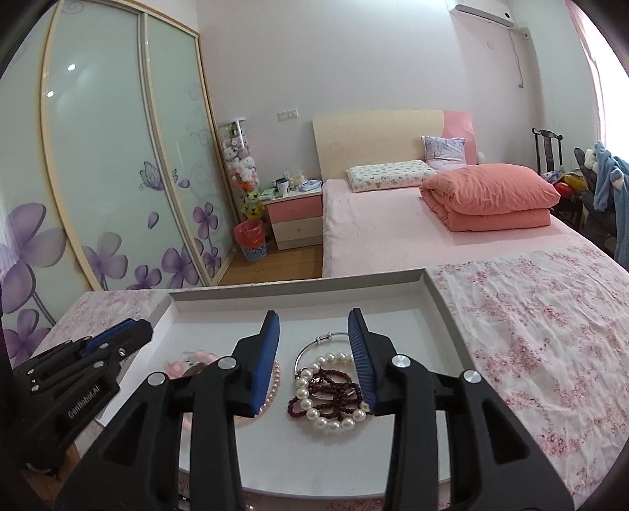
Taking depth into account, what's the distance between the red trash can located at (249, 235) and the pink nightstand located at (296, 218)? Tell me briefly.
I'd say 39.4 cm.

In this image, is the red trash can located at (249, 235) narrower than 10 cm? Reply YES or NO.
NO

